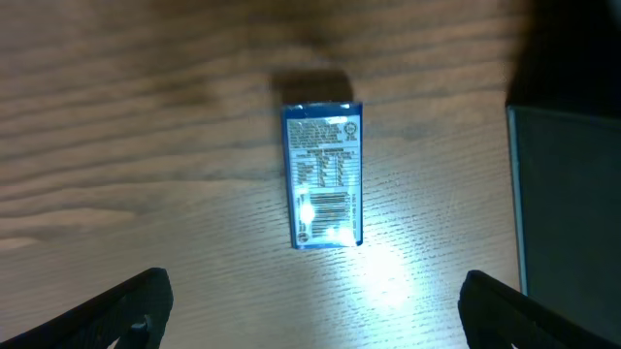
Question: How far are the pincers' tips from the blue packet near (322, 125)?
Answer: 3.1 in

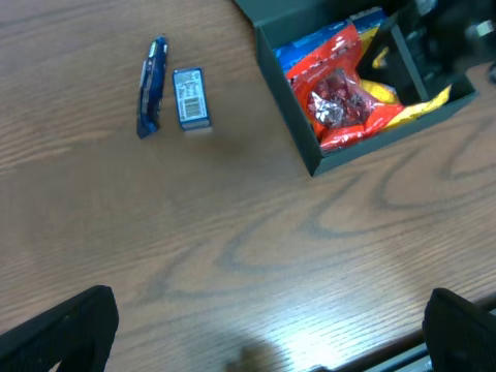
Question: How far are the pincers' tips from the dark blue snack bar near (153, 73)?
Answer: 16.4 in

